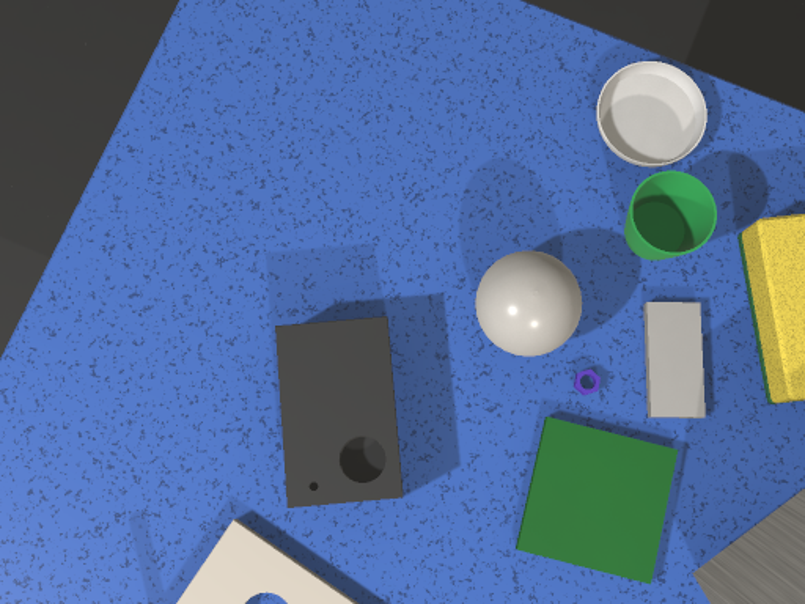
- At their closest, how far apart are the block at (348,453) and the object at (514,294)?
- approximately 4.8 centimetres
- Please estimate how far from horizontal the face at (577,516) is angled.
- approximately 0 deg
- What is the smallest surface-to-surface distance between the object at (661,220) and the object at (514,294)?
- approximately 3.9 centimetres
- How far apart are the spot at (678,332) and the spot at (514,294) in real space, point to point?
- approximately 10.9 centimetres
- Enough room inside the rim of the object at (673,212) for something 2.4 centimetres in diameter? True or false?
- true
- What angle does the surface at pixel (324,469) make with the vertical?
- approximately 90 deg
